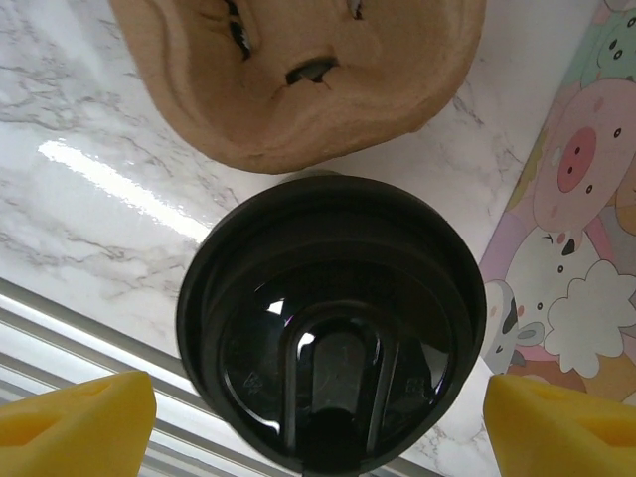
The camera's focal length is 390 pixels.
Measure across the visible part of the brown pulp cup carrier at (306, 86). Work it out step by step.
Physical size ≈ 9.6 cm
Opposite edges: (146, 86), (458, 86)
Size in pixels = 458 - 146 = 312 px
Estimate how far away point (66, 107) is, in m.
0.190
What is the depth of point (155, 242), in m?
0.215
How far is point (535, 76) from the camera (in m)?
0.195
